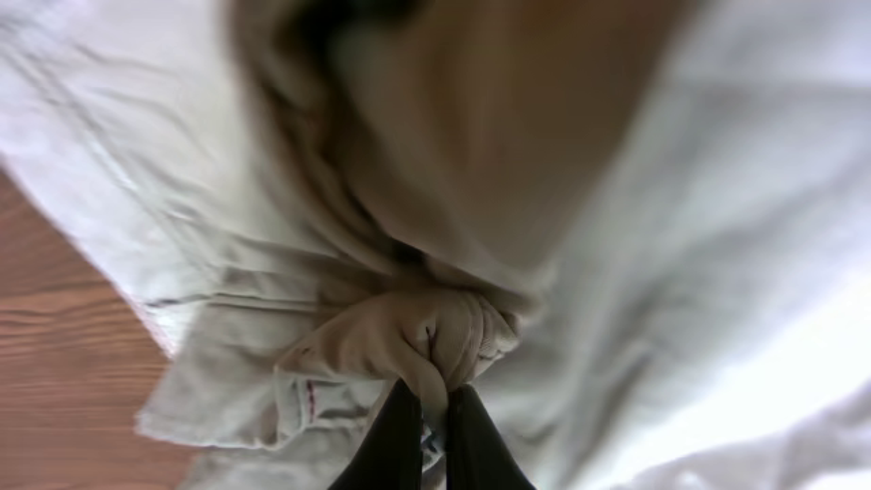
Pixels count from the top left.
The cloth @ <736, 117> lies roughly 81 millimetres from the fingertips.
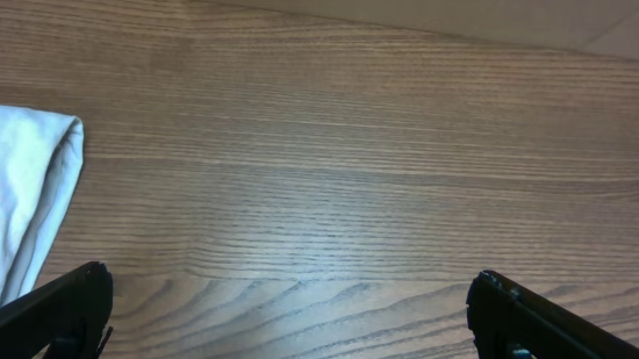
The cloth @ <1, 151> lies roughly 229 millimetres from the fingertips.
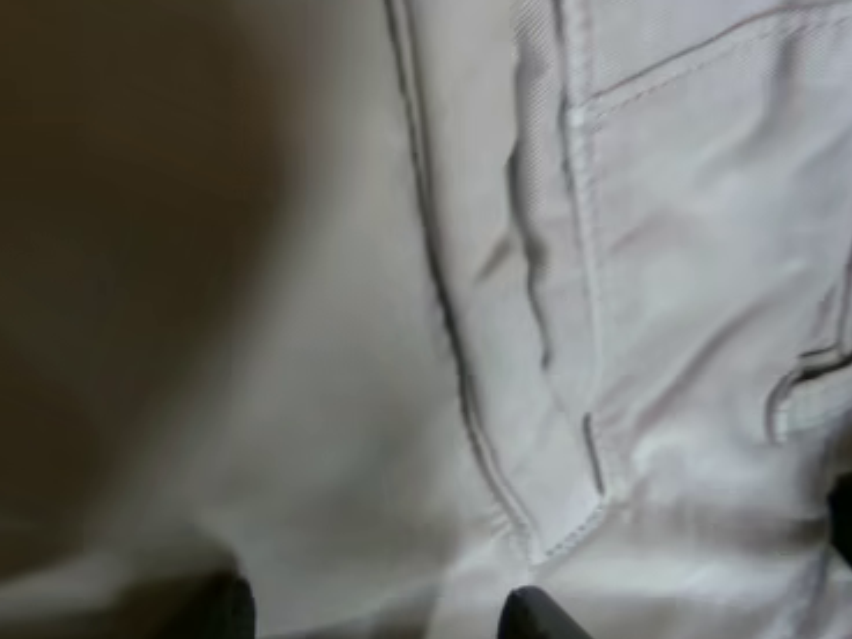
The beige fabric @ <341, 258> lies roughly 45 millimetres from the fingertips.
